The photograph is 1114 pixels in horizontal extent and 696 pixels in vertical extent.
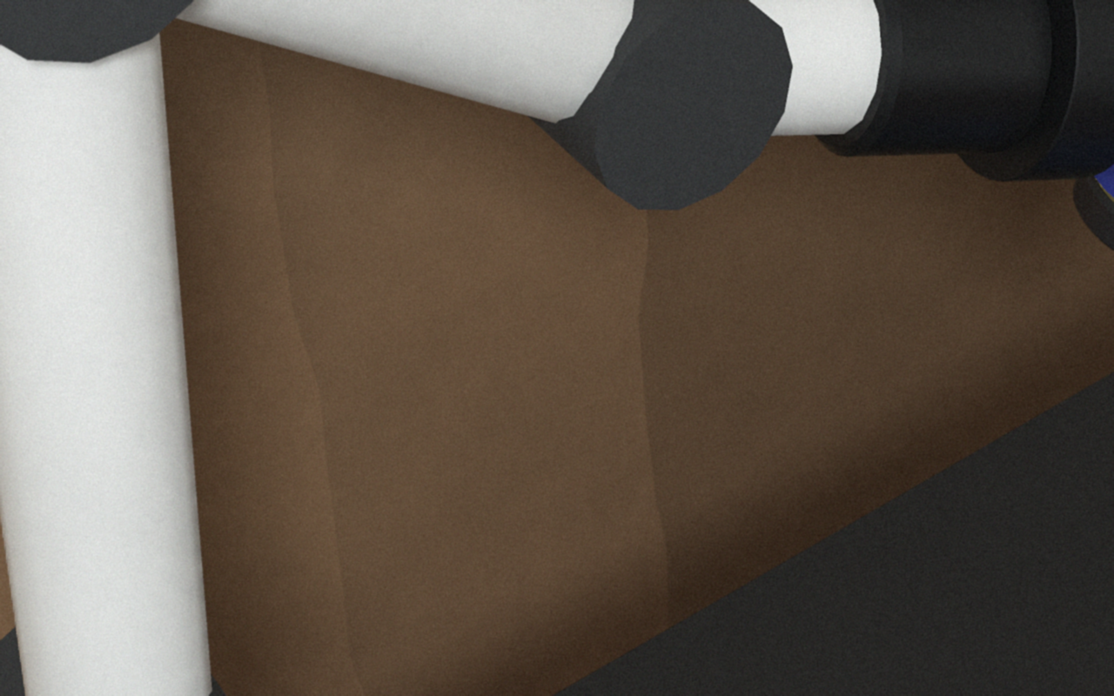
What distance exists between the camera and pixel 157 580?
68.3cm

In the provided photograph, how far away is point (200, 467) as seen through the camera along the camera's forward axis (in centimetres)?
116.8

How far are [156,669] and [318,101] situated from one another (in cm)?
44.2

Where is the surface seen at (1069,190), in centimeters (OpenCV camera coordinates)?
(28.5, -8.8, 145.3)

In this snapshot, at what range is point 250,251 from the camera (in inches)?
44.08

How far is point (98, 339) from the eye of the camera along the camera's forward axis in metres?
0.63

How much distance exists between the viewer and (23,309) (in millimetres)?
623

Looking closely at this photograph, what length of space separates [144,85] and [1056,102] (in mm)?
303

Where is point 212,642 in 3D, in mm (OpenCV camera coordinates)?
(-162, 139, 1230)

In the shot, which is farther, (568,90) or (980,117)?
(980,117)

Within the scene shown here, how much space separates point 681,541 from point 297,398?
302mm

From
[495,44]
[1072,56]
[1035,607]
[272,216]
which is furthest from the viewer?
[272,216]

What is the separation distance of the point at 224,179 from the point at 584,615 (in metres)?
0.40

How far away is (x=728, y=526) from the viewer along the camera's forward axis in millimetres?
1425

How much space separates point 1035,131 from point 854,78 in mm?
68

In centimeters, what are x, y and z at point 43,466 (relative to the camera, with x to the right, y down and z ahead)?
(-12.8, 3.0, 65.3)

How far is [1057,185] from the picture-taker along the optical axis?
1.44 meters

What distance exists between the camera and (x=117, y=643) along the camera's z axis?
68.8cm

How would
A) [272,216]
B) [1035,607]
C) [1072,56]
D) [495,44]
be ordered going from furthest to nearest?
[272,216] > [1035,607] > [1072,56] > [495,44]

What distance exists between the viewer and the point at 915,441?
58.62 inches

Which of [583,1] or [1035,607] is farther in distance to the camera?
[1035,607]

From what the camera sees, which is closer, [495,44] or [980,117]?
[495,44]

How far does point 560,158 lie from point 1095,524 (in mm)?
318
